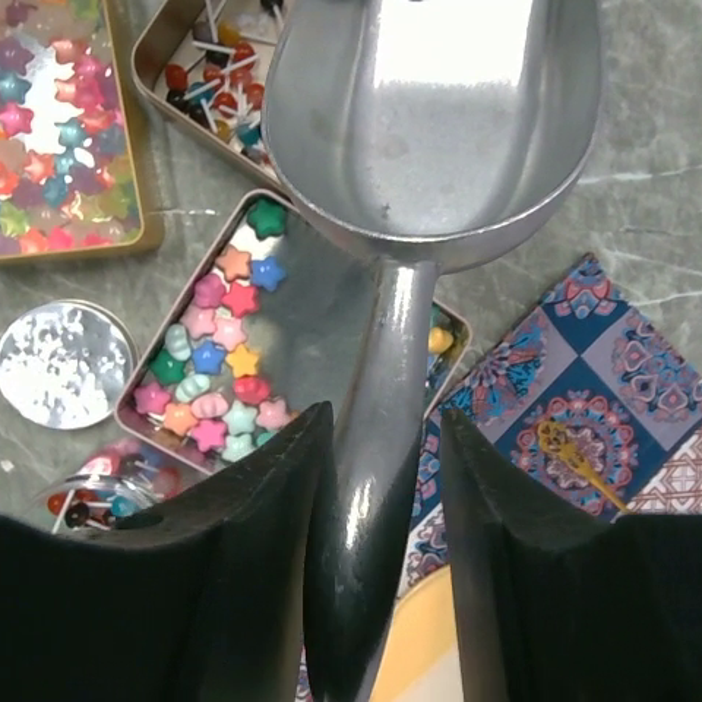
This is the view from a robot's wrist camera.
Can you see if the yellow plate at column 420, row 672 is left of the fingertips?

no

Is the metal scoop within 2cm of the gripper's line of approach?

no

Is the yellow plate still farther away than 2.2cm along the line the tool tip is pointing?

no

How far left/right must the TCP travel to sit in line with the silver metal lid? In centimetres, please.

21.9 to the left

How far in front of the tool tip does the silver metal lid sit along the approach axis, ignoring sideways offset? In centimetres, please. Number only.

15.3

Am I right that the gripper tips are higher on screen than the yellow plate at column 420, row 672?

yes

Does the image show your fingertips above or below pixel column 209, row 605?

above

